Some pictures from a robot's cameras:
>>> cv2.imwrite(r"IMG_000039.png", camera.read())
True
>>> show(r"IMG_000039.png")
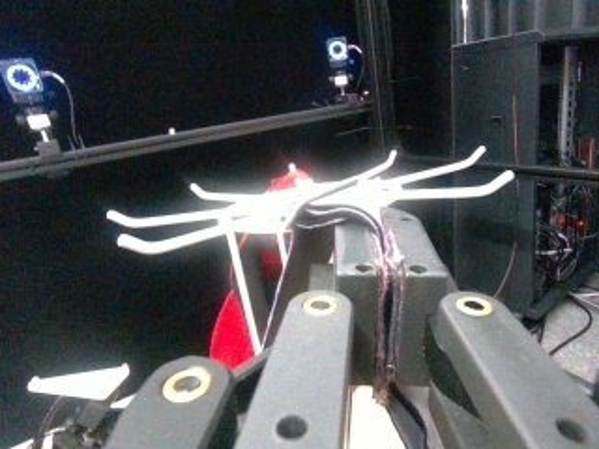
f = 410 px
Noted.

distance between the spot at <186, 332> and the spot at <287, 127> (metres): 0.75
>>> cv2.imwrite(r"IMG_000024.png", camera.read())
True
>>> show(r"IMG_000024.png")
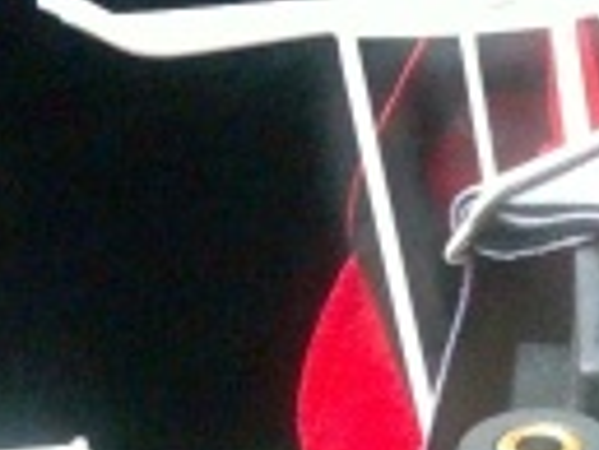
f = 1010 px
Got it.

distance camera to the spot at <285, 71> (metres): 1.31
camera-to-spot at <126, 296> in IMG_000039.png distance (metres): 1.23
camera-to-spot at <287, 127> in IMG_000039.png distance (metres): 1.39
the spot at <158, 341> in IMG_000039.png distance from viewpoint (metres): 1.30
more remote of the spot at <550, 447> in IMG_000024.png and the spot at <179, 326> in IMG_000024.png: spot at <179, 326> in IMG_000024.png
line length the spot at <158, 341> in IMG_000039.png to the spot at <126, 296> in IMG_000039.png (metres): 0.18
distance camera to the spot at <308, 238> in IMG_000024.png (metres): 1.37
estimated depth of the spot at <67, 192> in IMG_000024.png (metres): 1.27
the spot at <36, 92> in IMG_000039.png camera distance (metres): 1.02
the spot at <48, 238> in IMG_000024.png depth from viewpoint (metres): 1.27
